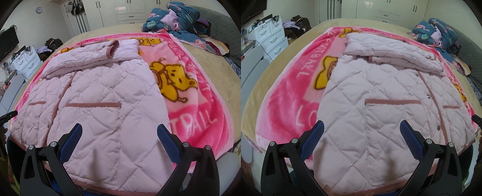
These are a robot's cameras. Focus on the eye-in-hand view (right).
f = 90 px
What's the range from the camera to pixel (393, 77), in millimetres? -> 252 millimetres
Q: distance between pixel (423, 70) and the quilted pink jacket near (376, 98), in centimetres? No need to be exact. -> 27 centimetres
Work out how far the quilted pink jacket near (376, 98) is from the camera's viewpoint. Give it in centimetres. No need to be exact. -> 19 centimetres
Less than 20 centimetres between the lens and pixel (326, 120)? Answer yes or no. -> Yes
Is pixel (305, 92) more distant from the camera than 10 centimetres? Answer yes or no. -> Yes
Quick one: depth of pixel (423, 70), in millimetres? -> 309 millimetres
